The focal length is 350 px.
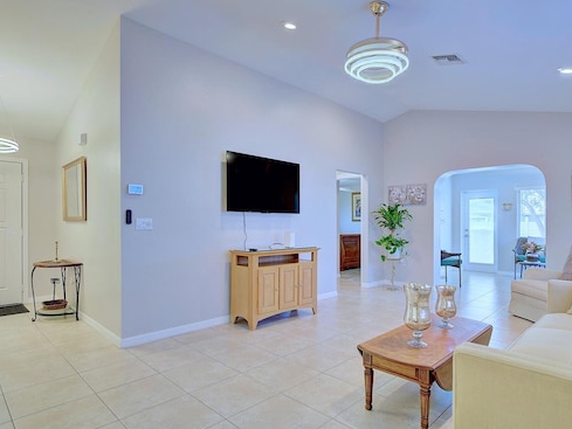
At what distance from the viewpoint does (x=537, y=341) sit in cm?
223

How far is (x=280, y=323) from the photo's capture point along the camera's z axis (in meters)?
4.21

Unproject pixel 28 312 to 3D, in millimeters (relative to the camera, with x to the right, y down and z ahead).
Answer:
(-3482, 1338, 4790)

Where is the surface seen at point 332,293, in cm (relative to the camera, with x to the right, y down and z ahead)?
(76, 130, 563)

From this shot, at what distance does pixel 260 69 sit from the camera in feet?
15.0

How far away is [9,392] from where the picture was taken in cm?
253

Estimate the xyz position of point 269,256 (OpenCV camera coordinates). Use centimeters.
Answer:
(-20, 53, 439)

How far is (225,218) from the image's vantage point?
13.8ft

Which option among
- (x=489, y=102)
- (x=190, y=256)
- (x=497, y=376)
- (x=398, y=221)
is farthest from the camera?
(x=398, y=221)

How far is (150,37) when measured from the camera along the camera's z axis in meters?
3.64

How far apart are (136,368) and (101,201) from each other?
1.84 m

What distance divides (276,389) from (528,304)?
3.49 meters

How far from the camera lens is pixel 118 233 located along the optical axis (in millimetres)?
3426

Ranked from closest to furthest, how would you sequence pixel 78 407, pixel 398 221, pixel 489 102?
1. pixel 78 407
2. pixel 489 102
3. pixel 398 221

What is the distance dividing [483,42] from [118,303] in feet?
14.2

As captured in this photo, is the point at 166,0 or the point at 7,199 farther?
the point at 7,199

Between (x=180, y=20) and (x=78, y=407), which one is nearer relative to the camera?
(x=78, y=407)

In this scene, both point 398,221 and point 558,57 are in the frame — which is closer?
point 558,57

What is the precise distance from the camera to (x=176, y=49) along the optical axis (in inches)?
151

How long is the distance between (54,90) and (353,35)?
3.71 m

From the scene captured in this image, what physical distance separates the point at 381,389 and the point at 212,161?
2931 mm

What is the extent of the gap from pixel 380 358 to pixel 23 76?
15.6ft

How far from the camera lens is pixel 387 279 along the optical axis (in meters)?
6.77
